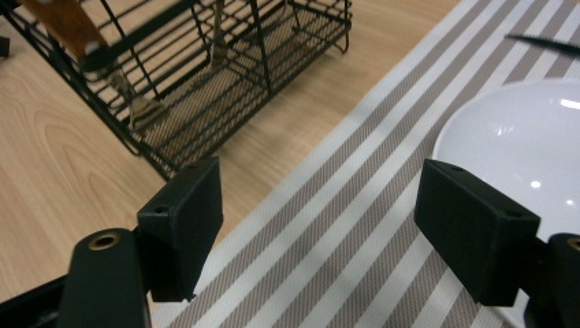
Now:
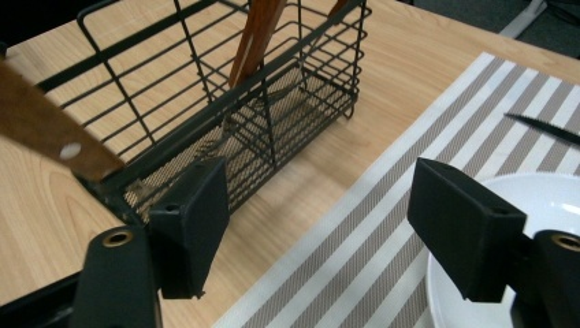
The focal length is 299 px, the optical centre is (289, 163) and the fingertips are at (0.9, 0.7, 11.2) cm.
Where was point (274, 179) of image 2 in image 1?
[269, 111]
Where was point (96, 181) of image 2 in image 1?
[79, 54]
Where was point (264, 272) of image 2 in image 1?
[266, 195]
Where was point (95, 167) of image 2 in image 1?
[75, 31]
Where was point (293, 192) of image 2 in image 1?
[291, 122]
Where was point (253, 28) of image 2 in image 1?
out of view
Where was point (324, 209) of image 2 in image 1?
[323, 135]
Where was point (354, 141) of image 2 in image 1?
[350, 72]
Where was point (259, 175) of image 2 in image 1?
[253, 106]
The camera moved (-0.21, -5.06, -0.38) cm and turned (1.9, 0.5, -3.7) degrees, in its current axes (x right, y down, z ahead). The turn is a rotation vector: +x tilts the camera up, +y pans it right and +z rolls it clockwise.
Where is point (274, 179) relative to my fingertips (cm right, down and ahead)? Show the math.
Match in image 1: (269, 111)
Lens distortion: small
Without the rotation = (269, 111) rotated by (-1.9, -0.5, 3.7) degrees = (270, 120)
Disparity in y = 120 − 179 = -59 px
Pixels from centre = 120 − 163 = -43 px
Depth = (focal length × move down − pixels from centre × move ahead) / disparity = (299 × (-5.06) − (-43) × (-0.38)) / (-59) = (-1512.94 − 16.34) / (-59) = -1529.28 / (-59) = 25.9 cm
Right of the camera = (x − centre x) × depth / focal length = (274 − 289) × 25.9 / 299 = -1.3 cm
Down from the camera = (y − centre y) × depth / focal length = (179 − 163) × 25.9 / 299 = 1.4 cm
Offset = (right, down, depth) − fingertips = (-1.3, 1.4, 25.9) − (0.9, 0.7, 11.2) = (-2.2, 0.7, 14.7) cm
Between the fingers? no
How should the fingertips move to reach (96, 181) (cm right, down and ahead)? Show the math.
Match in image 1: (79, 54)
Lens distortion: small
Without the rotation = (79, 54) rotated by (-1.9, -0.5, 3.7) degrees = (85, 51)
Disparity in y = 51 − 181 = -130 px
Pixels from centre = 51 − 163 = -112 px
Depth = (focal length × move down − pixels from centre × move ahead) / disparity = (299 × (-5.06) − (-112) × (-0.38)) / (-130) = (-1512.94 − 42.56) / (-130) = -1555.5 / (-130) = 12.0 cm
Right of the camera = (x − centre x) × depth / focal length = (96 − 289) × 12.0 / 299 = -7.7 cm
Down from the camera = (y − centre y) × depth / focal length = (181 − 163) × 12.0 / 299 = 0.7 cm
Offset = (right, down, depth) − fingertips = (-7.7, 0.7, 12.0) − (0.9, 0.7, 11.2) = (-8.6, 0.0, 0.8) cm
Between the fingers? no
